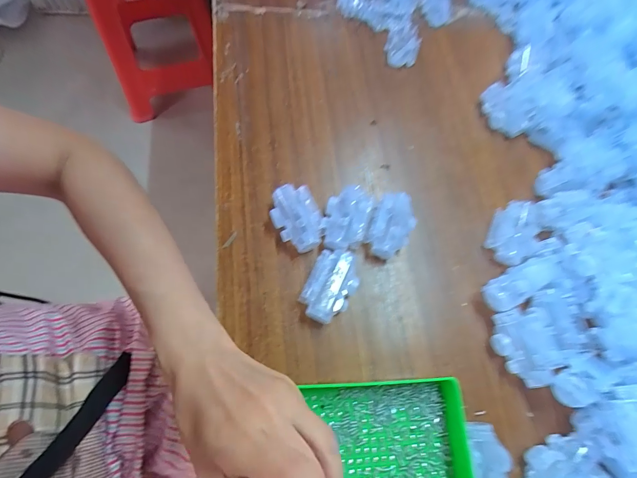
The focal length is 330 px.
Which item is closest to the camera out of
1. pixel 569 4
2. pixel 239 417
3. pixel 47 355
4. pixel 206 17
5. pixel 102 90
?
pixel 239 417

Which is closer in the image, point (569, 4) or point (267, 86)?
point (267, 86)

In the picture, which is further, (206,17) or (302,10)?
(206,17)

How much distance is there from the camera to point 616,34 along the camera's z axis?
0.437 meters

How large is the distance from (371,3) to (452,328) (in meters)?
0.444

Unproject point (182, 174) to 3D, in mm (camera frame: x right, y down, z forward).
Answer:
(-506, -241, 1238)

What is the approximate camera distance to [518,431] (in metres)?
0.307

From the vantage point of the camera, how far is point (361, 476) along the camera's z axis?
273mm

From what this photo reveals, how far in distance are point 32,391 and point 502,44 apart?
699 mm

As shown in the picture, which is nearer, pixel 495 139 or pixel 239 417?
pixel 239 417

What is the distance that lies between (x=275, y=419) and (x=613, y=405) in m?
0.292

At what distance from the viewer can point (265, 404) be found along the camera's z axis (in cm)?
19.9

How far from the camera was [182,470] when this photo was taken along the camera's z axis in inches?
13.21

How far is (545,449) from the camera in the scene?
292mm

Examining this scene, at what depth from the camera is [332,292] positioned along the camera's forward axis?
308 millimetres

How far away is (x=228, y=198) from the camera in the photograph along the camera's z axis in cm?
35.9

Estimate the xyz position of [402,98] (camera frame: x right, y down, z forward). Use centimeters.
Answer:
(10.7, -17.9, 42.3)

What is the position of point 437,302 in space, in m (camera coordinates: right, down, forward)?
(0.122, 0.065, 0.342)

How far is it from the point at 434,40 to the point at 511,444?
19.88 inches

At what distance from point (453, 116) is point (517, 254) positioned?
0.640ft

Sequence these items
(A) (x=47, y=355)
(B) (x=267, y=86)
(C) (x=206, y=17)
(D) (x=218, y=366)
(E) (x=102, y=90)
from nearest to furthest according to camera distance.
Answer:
(D) (x=218, y=366)
(A) (x=47, y=355)
(B) (x=267, y=86)
(C) (x=206, y=17)
(E) (x=102, y=90)

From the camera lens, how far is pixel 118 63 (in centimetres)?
100.4

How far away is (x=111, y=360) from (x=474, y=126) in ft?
1.693
